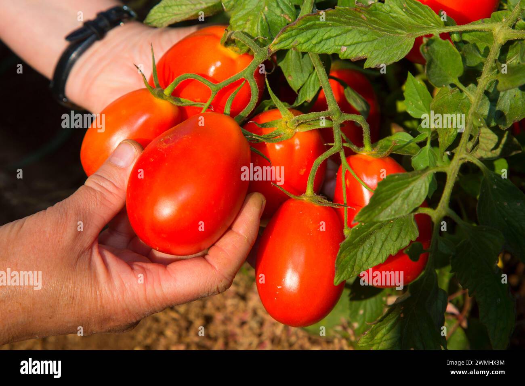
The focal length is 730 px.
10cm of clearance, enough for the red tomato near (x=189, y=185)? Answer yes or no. Yes
